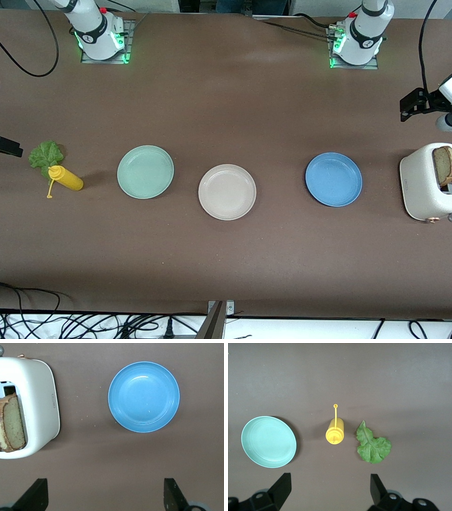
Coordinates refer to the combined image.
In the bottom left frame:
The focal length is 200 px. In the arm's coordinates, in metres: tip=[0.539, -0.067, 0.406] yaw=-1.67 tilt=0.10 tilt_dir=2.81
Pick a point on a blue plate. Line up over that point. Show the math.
Blue plate: pixel (144, 395)
Spot straight below the gripper: (118, 403)
Gap right in the picture ≈ 0.073 m
Gap up in the picture ≈ 0.018 m
Picture right, in the arm's axes = (cos(yaw), sin(yaw)) = (cos(-1.67), sin(-1.67)) = (-0.099, -0.995)
Picture up, in the arm's axes = (-sin(yaw), cos(yaw)) = (0.995, -0.099)
Move = gap right × picture right + gap up × picture up = 0.073 × (-0.099, -0.995) + 0.018 × (0.995, -0.099) = (0.011, -0.074) m
New position = tip + move = (0.539, -0.067) + (0.011, -0.074) = (0.550, -0.141) m
Distance to move = √(0.011² + (-0.074)²) = 0.075 m
Lined up to begin with (within 0.02 m)? 0.075 ≥ 0.02, so no
